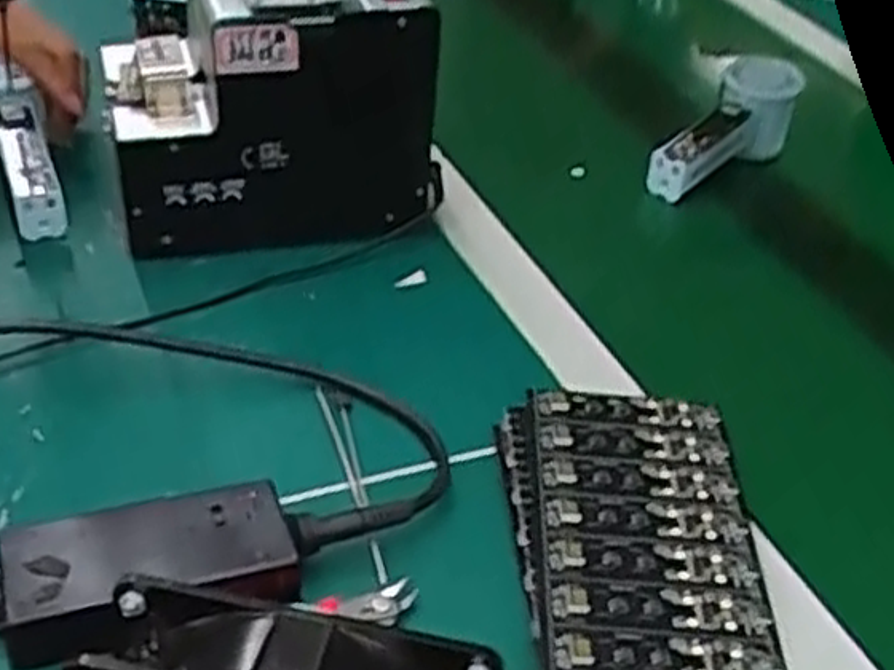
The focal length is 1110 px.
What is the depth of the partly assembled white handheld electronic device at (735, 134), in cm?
78.6
